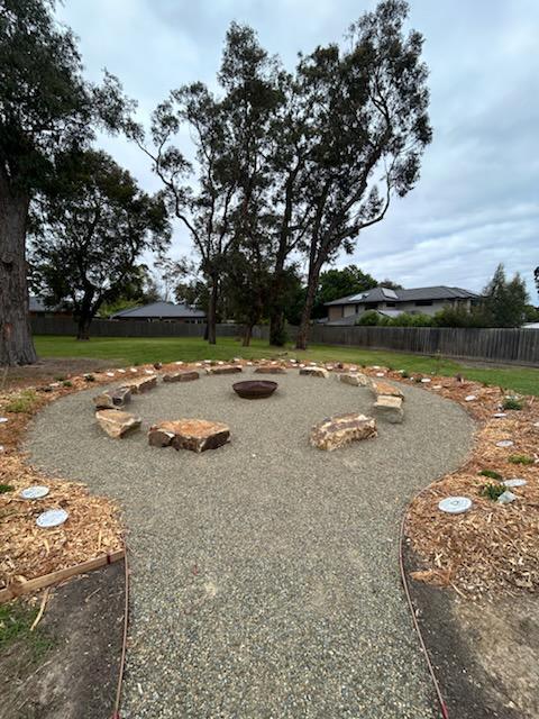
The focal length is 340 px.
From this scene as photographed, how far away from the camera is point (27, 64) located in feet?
19.6

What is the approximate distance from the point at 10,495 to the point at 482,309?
66.3 ft

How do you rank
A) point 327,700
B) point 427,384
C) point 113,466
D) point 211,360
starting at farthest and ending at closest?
point 211,360
point 427,384
point 113,466
point 327,700

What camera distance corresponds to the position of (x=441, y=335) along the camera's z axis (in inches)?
586

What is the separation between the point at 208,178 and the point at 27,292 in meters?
10.5

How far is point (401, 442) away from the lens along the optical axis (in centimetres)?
390

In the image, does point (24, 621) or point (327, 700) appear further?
point (24, 621)

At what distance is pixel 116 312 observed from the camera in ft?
137

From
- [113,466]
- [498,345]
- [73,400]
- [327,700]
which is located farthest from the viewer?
[498,345]

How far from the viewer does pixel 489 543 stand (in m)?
2.09

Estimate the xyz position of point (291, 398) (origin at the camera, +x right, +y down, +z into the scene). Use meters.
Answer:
(0.37, 0.66, 5.76)

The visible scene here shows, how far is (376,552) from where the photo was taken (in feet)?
6.91

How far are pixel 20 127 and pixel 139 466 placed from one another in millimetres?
8214

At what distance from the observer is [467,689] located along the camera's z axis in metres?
1.31

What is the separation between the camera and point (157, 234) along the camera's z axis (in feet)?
62.6

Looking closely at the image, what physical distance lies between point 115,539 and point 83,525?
0.29 metres

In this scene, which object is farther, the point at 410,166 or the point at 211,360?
the point at 410,166

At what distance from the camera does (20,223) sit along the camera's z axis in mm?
7930

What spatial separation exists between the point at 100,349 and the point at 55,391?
758 centimetres

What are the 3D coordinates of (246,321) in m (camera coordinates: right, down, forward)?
(-1.18, -1.92, 17.31)

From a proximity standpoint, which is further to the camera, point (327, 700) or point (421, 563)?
point (421, 563)

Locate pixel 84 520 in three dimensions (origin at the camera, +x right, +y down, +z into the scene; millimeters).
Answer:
(-1266, 1105, 2324)

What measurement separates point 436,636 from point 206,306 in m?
23.3
